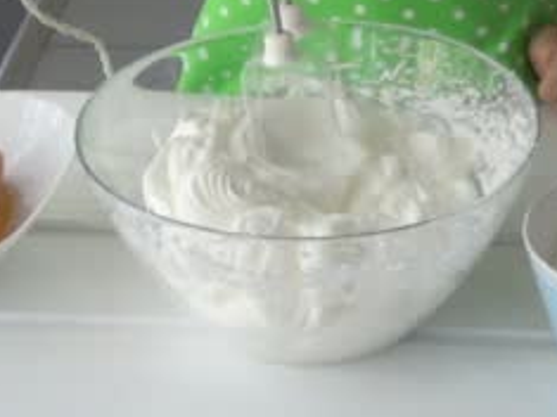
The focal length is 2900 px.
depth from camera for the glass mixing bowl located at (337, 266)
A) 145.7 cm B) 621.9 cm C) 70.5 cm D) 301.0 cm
A)
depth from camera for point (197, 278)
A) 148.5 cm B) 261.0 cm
A)
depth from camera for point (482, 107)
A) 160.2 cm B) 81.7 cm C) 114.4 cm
A)
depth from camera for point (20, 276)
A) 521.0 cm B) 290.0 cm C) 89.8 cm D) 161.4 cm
D)
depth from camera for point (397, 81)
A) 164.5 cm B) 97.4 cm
A)
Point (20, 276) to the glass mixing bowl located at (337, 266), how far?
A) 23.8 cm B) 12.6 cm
A)
